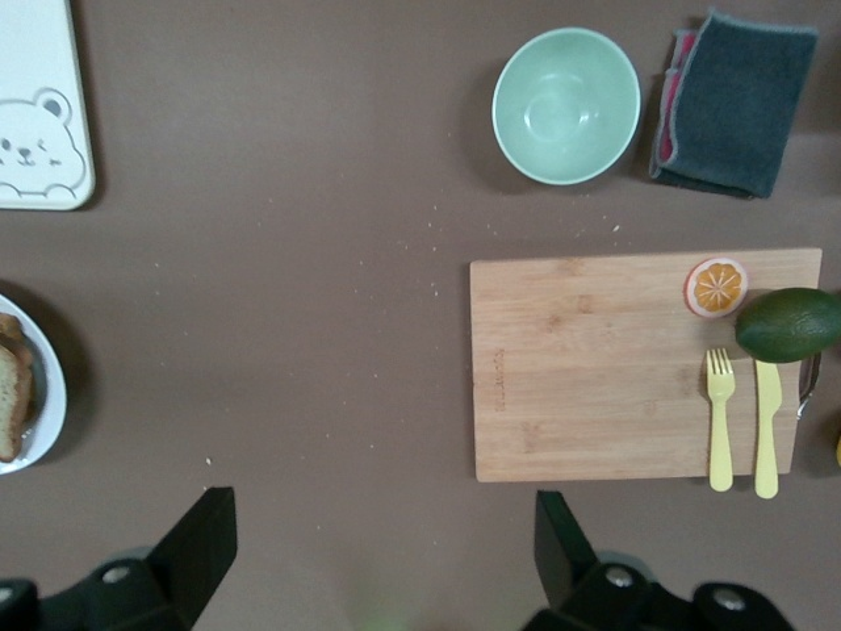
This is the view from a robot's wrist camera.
The avocado closer than 90 cm to the fingertips? Reply YES or NO.
YES.
Tell me whether the jaws would still fall short of the cutting board at pixel (591,345) once pushed 20 cm along their axis. Reply YES or NO.
YES.
To grab the cutting board at pixel (591,345), do I steer left or right?
Should be right.
